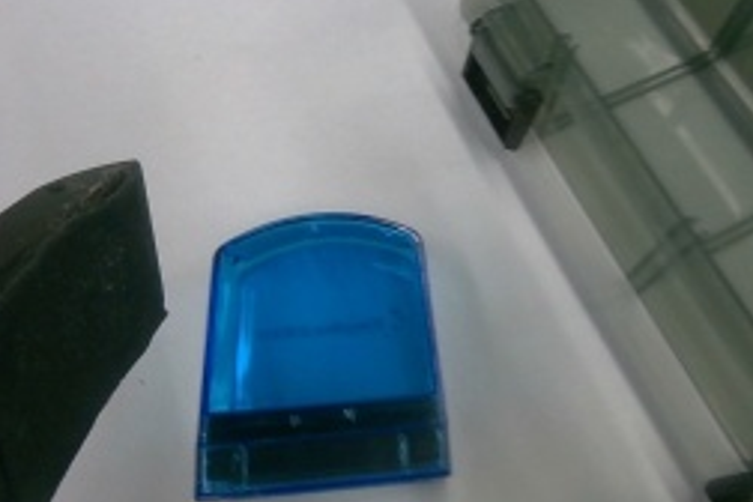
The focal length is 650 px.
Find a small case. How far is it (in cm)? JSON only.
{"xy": [324, 360], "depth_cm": 13.5}
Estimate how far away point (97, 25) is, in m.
0.192
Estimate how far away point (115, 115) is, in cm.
18.0
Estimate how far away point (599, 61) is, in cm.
19.1
